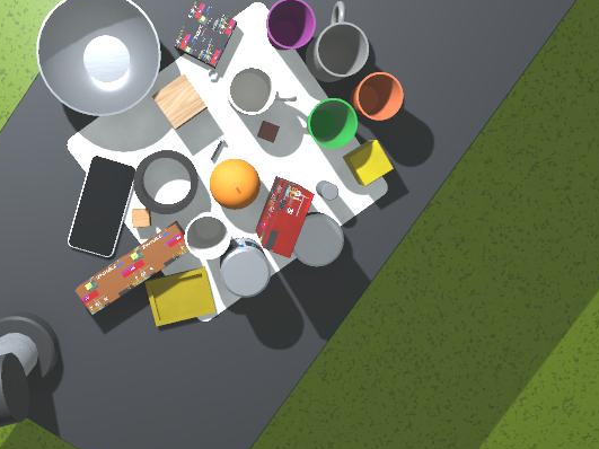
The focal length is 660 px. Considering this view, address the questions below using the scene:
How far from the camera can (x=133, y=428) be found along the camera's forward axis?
1.088 metres

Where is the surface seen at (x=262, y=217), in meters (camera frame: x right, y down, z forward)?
(-0.059, -0.011, 1.038)

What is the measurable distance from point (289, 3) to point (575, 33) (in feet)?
3.668

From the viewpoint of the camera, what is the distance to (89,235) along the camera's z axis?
102.5 centimetres

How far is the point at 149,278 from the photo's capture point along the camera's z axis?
1.056 m

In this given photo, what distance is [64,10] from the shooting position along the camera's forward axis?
3.057 ft

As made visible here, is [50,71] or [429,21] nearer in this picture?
[50,71]

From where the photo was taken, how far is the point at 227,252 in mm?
989

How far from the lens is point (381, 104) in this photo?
41.02 inches

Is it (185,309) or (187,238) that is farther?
(185,309)

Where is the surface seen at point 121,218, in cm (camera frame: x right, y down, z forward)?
(-28.3, -1.0, 102.8)

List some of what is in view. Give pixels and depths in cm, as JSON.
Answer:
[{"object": "can", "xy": [245, 267], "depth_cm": 96.2}, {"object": "phone", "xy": [102, 205], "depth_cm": 102.1}, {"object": "cube", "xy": [267, 131], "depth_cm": 102.1}, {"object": "mug", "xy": [337, 49], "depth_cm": 104.0}]

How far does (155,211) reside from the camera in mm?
994

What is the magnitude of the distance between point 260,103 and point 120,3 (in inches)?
10.06

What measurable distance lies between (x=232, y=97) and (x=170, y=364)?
449mm

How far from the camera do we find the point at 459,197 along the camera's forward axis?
1.787 meters

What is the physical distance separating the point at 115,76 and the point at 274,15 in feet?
0.858
